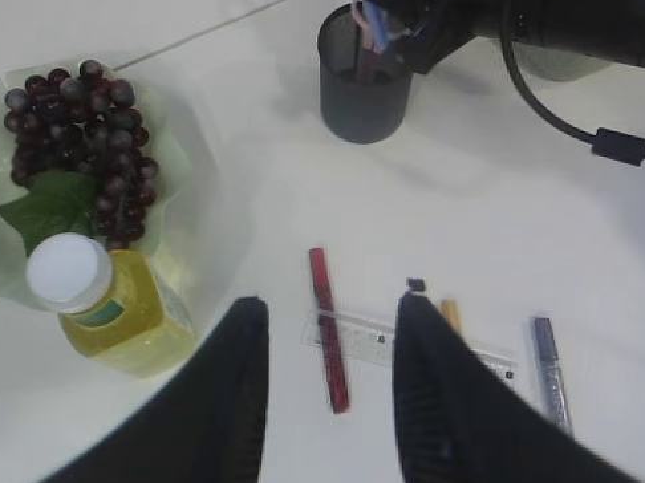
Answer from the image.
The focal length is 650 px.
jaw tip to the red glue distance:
415 millimetres
